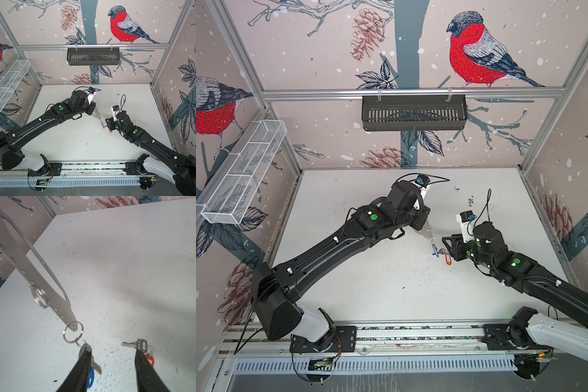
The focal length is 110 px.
Determine whether the red-tag key at (137,344) is positioned to the right of the gripper in the frame. -> Yep.
In the direction the gripper is pointing, how far off is the red-tag key at (137,344)? Use a full sentence. -> Moving straight along its axis, the tool tip reaches the level of the red-tag key at (137,344) after 9.6 centimetres.
